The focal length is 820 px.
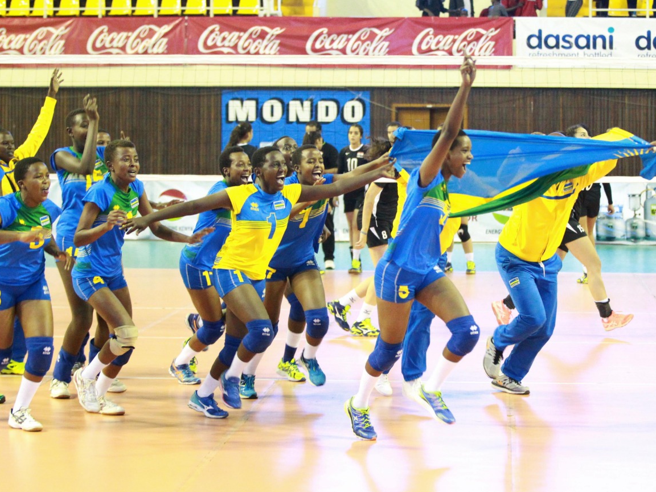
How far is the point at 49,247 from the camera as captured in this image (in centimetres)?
555

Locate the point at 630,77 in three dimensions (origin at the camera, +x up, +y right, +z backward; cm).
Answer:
(379, 680, -1841)

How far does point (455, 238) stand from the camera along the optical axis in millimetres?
18373

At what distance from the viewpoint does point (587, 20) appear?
17679 millimetres

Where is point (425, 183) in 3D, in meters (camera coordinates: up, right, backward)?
(0.38, 0.59, -4.93)

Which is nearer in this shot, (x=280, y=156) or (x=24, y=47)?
(x=280, y=156)

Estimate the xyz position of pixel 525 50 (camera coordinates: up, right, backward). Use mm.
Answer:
(4243, 4292, -17776)

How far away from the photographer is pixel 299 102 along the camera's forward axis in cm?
1902

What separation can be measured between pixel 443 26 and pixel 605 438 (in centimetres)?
1391

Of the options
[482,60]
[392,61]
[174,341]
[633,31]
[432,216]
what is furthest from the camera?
[633,31]

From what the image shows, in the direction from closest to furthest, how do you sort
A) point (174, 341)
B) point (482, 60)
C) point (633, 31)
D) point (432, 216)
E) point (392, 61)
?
point (432, 216), point (174, 341), point (482, 60), point (392, 61), point (633, 31)

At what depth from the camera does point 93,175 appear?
6548 millimetres

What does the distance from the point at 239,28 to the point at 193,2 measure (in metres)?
2.05

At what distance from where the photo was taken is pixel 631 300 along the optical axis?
34.3 feet

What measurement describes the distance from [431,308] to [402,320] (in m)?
0.23

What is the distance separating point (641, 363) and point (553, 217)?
6.19 ft

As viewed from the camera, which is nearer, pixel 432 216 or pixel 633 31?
pixel 432 216

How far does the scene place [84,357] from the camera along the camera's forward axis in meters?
6.62

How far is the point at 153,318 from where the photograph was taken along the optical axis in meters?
9.34

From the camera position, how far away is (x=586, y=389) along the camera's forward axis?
6.32 m

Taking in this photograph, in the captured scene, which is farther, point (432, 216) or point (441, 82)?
point (441, 82)

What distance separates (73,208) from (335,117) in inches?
517

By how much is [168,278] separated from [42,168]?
7.33 meters
